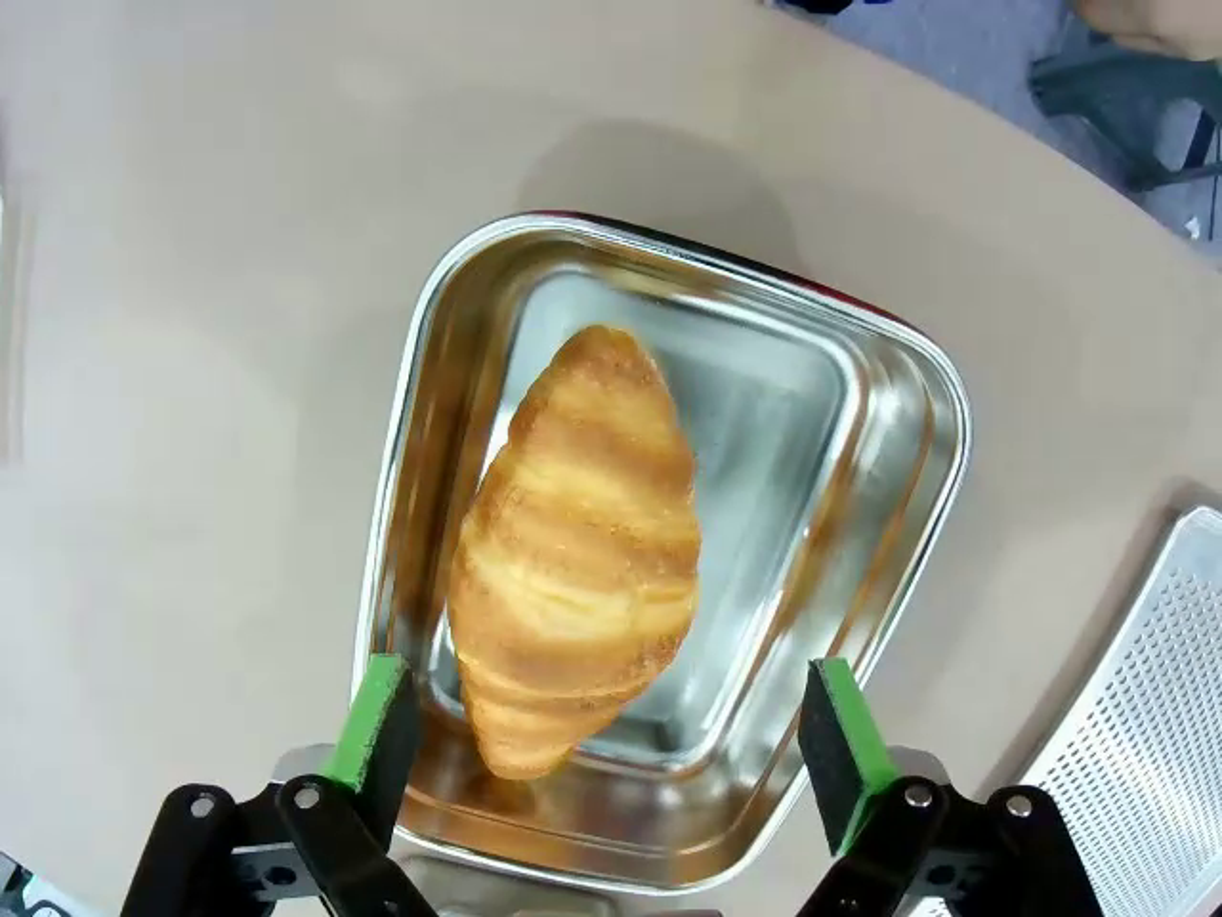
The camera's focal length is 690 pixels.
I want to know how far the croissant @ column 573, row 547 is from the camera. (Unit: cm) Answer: Somewhere near 16.7 centimetres.
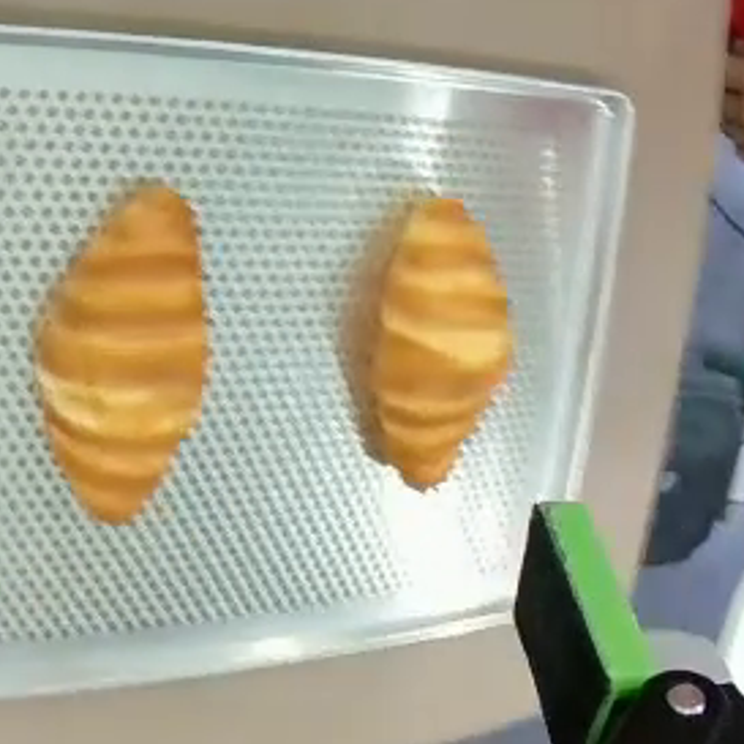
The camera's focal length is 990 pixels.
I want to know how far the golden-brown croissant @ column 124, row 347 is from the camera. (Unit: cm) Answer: Somewhere near 38.9 centimetres.
